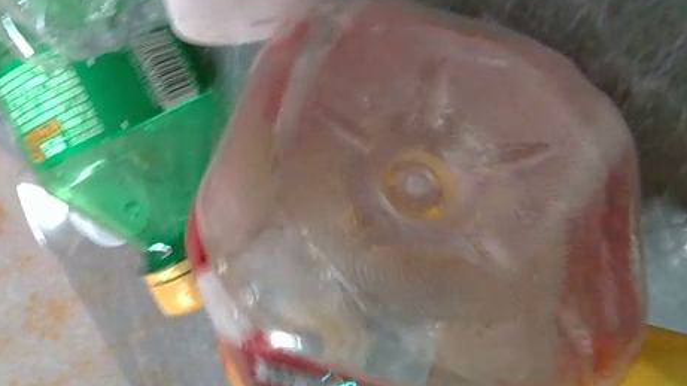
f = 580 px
If someone who confuses left with right were asked to point at the object on the left here, which would they point at, the red bottle at (413,248) or the yellow cap at (175,292)?
The red bottle.
From the camera's view, which way should the green bottle at (118,128) not be slid if it is meant to get closer to the red bottle at (413,248) sideways: right or left?
Left.
In a depth map from this camera where larger values mean farther, would the yellow cap at (175,292) have a smaller value than the red bottle at (413,248)?
No.
If a grasp were aimed at the exact centre of this view, on which side of the gripper would the green bottle at (118,128) be, right or left?
Left.
When handing tools across in bottom-to-top image order, which of the yellow cap at (175,292) or the green bottle at (118,128) passes over first?
The yellow cap.
With two side-by-side cameras at this spot, which would have the bigger pixel offset between views: the red bottle at (413,248) or the green bottle at (118,128)?
The red bottle.
